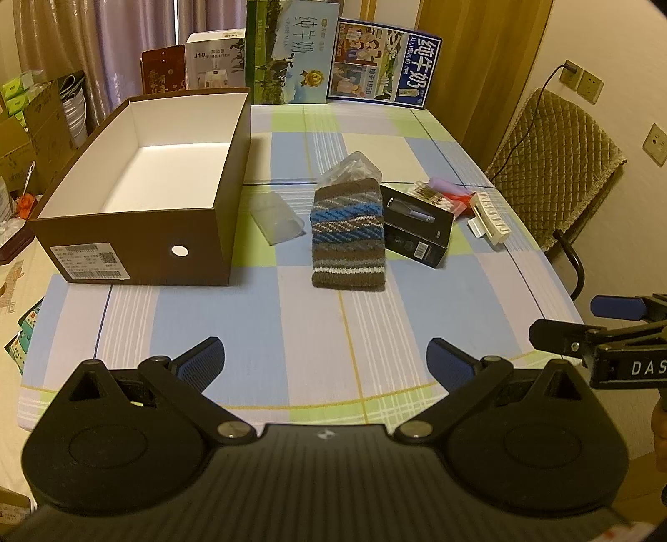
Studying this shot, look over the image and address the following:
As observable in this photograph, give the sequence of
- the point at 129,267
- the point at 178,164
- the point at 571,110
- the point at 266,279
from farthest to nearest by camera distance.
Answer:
the point at 571,110 → the point at 178,164 → the point at 266,279 → the point at 129,267

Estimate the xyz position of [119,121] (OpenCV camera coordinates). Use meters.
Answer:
(-0.356, -0.247, 0.408)

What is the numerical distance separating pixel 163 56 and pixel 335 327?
0.665 meters

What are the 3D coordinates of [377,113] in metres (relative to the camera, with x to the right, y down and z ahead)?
(0.126, -0.376, 0.703)

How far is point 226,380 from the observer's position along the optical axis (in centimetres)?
28.1

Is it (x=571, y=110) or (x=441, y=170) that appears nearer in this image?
(x=441, y=170)

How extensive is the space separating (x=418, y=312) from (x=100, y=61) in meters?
1.760

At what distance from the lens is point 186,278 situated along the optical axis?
32.4 centimetres

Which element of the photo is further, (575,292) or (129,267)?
(575,292)

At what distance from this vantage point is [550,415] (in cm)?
5.3

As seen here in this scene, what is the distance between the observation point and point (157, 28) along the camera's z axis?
1007 mm

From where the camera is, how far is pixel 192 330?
30.8 cm

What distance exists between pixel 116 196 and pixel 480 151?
118.8cm

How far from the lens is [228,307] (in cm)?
33.2

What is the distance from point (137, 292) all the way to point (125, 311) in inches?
1.13

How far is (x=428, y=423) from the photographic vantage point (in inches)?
2.40

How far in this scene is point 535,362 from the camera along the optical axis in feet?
1.066

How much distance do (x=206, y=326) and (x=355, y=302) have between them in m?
0.169

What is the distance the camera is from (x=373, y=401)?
0.940 ft

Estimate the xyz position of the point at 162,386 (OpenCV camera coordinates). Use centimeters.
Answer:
(-4.5, 3.4, 7.3)

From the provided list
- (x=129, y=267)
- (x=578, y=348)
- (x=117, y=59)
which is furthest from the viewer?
(x=117, y=59)

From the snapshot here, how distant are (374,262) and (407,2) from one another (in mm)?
838

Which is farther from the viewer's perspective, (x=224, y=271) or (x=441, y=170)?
(x=441, y=170)
